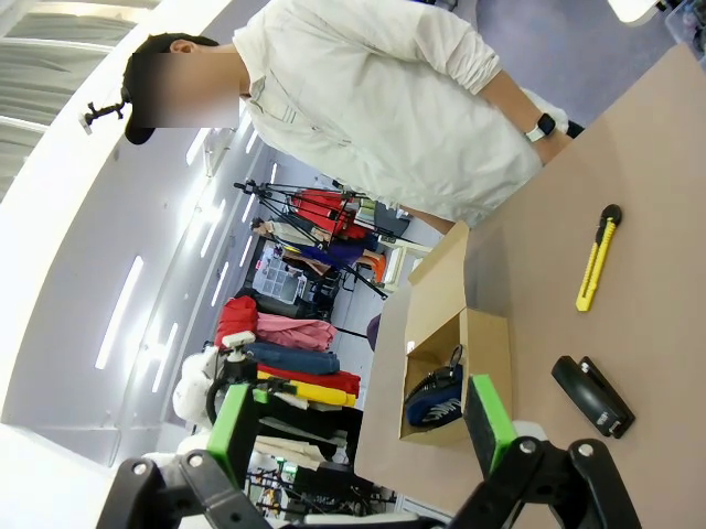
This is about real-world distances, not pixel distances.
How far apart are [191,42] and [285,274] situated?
5.128 meters

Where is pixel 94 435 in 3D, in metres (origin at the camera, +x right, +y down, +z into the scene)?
(-2.432, 1.542, 2.962)

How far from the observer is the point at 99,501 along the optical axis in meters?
1.484

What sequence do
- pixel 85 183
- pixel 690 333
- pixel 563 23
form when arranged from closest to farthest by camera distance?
pixel 690 333, pixel 563 23, pixel 85 183

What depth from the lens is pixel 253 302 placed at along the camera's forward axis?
7.611 ft

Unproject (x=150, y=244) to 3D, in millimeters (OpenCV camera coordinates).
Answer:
(-2094, -283, 3749)

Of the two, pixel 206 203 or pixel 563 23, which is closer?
pixel 563 23

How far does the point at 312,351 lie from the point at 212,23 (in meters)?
3.086

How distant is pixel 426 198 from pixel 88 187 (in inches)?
97.27

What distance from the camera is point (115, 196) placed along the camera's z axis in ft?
9.040

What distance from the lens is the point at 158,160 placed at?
3.422 metres

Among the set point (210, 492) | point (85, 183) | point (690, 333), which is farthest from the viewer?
point (85, 183)

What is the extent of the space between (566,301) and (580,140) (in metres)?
0.267

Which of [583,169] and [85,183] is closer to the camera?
[583,169]

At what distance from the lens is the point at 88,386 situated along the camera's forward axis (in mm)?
2800

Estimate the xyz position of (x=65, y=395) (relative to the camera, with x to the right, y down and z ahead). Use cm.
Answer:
(-218.5, 93.8, 236.8)

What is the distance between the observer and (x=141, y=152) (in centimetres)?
303.6

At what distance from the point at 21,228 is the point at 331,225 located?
3.117m

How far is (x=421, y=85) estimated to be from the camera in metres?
0.638

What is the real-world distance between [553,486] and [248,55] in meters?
0.739

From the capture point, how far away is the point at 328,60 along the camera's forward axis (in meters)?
0.609

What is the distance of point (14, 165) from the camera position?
1812 millimetres

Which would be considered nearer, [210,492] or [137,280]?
[210,492]
